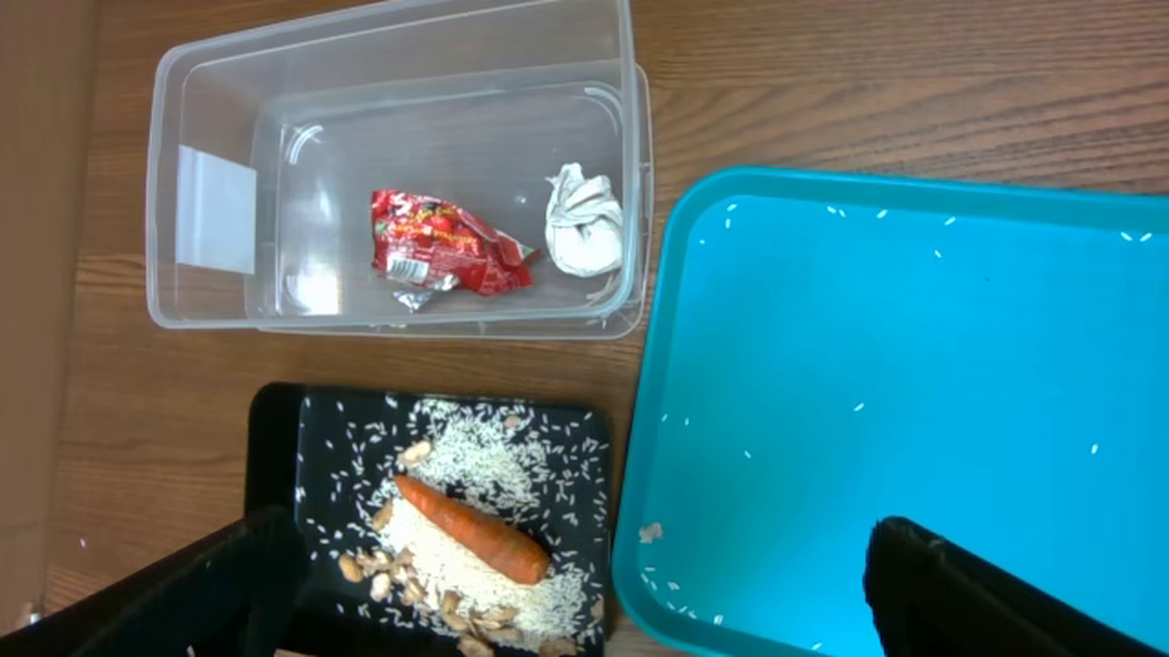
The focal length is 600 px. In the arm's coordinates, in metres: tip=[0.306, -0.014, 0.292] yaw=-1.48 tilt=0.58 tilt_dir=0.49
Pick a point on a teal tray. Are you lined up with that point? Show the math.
Teal tray: at (906, 365)
Spot straight below the gripper: (698, 415)
Gap right in the image ~ 0.123 m
Gap up in the image ~ 0.032 m
Image right, in the arm's axes = (cos(yaw), sin(yaw)) = (cos(-1.48), sin(-1.48)) = (0.091, -0.996)
Image up, in the arm's axes = (-sin(yaw), cos(yaw)) = (0.996, 0.091)
Move = gap right * image right + gap up * image up = 0.123 * (0.091, -0.996) + 0.032 * (0.996, 0.091) = (0.043, -0.120) m
Target = tip + move = (0.306, -0.014) + (0.043, -0.120) = (0.349, -0.134) m
Length of the move = sqrt(0.043**2 + (-0.120)**2) = 0.127 m
Lined up (within 0.02 m)? 0.127 >= 0.02, so no
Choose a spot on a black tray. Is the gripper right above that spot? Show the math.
Black tray: at (294, 462)
Spot straight below the gripper: (698, 415)
Gap right in the image ~ -0.306 m
Gap up in the image ~ -0.043 m
Image right, in the arm's axes = (cos(yaw), sin(yaw)) = (cos(-1.48), sin(-1.48)) = (0.091, -0.996)
Image up, in the arm's axes = (-sin(yaw), cos(yaw)) = (0.996, 0.091)
Move = gap right * image right + gap up * image up = -0.306 * (0.091, -0.996) + (-0.043) * (0.996, 0.091) = (-0.071, 0.301) m
Target = tip + move = (0.306, -0.014) + (-0.071, 0.301) = (0.235, 0.287) m
Length of the move = sqrt((-0.071)**2 + 0.301**2) = 0.309 m
Lined up (within 0.02 m)? 0.309 >= 0.02, so no
